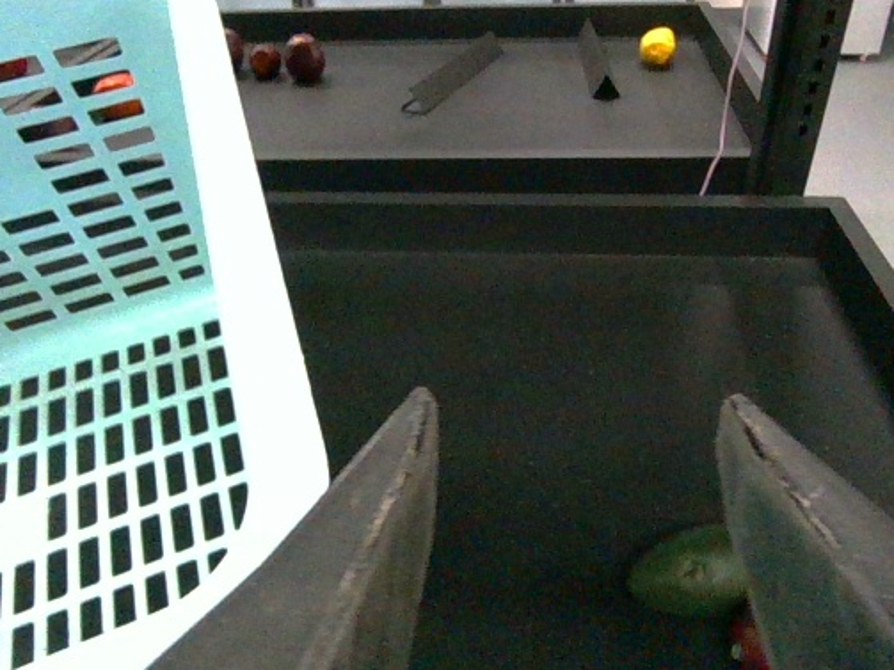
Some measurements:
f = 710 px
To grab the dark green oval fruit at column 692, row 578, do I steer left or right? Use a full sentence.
To line up with the dark green oval fruit at column 692, row 578, the gripper must shift right.
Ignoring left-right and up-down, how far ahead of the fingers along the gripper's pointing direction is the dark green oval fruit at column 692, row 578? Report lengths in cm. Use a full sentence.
For the fingertips to be even with the dark green oval fruit at column 692, row 578, the arm must advance 22.3 cm.
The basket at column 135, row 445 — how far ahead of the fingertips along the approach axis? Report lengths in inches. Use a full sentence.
In the pointing direction, the distance still to close between the jaws and the basket at column 135, row 445 is 7.4 in.
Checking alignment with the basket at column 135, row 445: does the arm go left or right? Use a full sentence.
In this image, the basket at column 135, row 445 sits on the gripper's left.
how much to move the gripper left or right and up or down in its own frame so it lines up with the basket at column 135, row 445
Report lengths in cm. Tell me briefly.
It's 20.3 cm to the left and 19.3 cm down.
